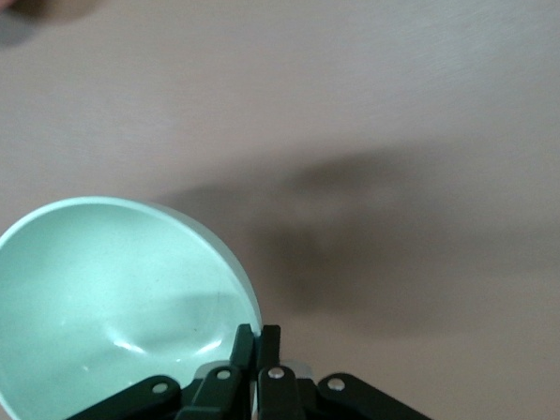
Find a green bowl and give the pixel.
<103, 303>
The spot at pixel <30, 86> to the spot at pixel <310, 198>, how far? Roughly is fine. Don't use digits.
Twenty-four centimetres.
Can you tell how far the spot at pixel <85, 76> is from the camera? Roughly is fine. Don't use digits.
Twenty-seven centimetres.
